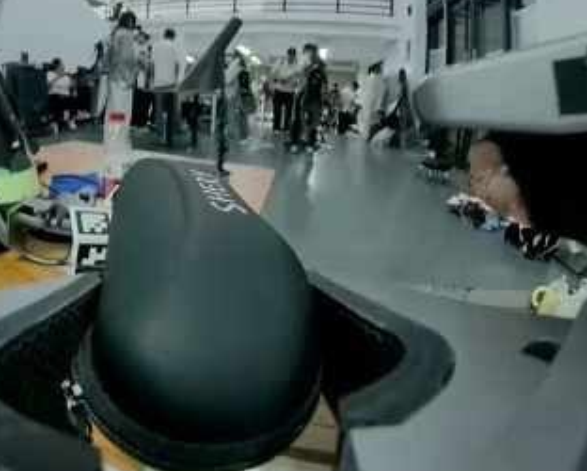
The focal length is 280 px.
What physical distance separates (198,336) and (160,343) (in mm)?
10

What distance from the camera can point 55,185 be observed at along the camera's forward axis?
0.569 metres

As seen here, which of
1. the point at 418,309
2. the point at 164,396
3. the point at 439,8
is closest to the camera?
the point at 164,396

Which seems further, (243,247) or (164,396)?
(243,247)

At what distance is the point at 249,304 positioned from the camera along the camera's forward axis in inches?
3.49

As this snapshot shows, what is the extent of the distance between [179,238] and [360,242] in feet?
6.219

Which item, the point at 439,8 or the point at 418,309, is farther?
the point at 439,8

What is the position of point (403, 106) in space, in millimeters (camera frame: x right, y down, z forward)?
(2069, -2125, 4829)

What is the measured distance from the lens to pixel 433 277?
1641mm

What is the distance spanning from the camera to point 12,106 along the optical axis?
27.4 cm

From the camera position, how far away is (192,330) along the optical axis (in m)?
0.078

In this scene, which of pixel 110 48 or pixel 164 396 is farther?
pixel 110 48

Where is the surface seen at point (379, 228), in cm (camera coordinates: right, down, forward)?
(59.8, -3.2, 211.4)

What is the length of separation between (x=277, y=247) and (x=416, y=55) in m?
5.890

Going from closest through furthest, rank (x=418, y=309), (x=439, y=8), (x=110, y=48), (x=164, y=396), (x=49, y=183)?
1. (x=164, y=396)
2. (x=418, y=309)
3. (x=49, y=183)
4. (x=110, y=48)
5. (x=439, y=8)

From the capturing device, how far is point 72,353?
3.17 inches

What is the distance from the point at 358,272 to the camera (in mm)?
1640

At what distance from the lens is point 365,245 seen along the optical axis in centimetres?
188.7

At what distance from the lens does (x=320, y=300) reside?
0.353ft

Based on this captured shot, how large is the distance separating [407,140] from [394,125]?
62.6 centimetres

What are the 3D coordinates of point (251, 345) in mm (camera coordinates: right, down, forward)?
(-11, 31, 83)

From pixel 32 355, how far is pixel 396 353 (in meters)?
0.098

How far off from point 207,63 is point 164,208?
70.0 centimetres
